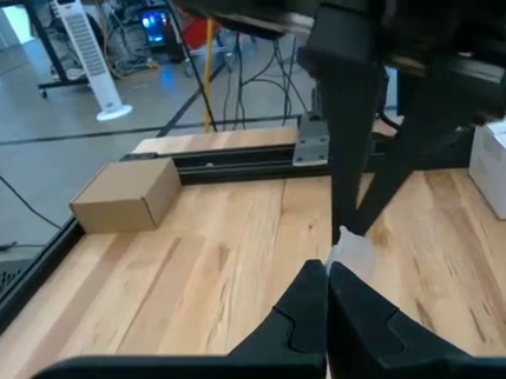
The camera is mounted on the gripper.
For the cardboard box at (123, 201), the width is 0.135 m.
